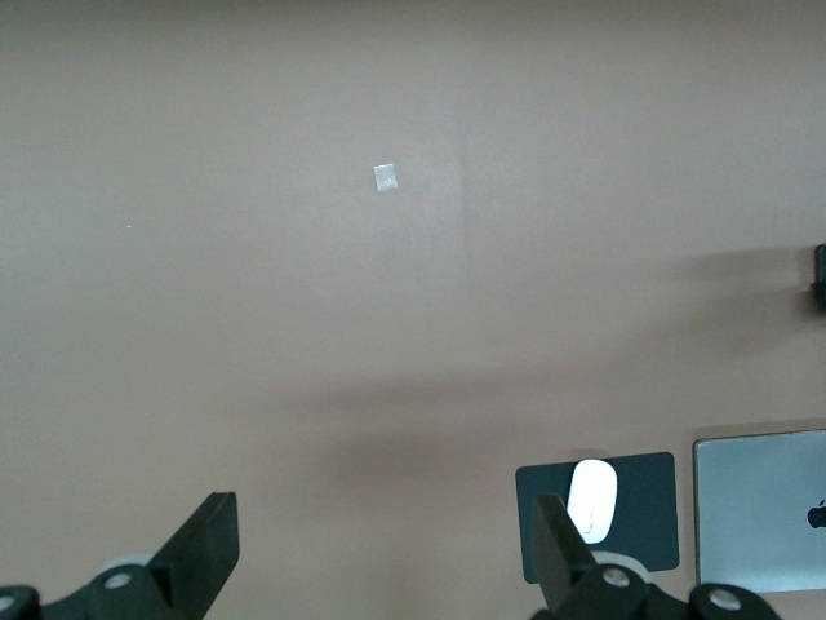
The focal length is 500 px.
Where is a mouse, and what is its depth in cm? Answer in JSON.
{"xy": [591, 497], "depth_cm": 64.2}
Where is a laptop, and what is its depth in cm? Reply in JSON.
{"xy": [758, 483], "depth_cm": 64.6}
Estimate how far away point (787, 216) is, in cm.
61.2
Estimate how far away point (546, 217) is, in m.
0.613
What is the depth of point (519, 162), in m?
0.605
